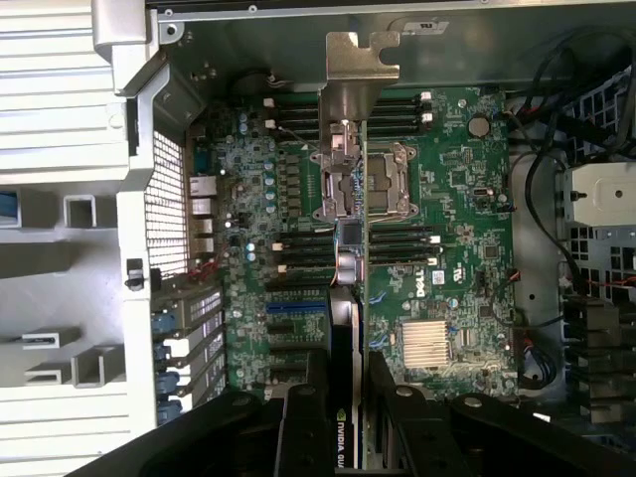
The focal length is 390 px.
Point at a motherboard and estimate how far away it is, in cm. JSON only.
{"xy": [438, 250], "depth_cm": 36.8}
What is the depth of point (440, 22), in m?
0.264
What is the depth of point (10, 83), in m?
0.402
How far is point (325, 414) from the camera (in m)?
0.100
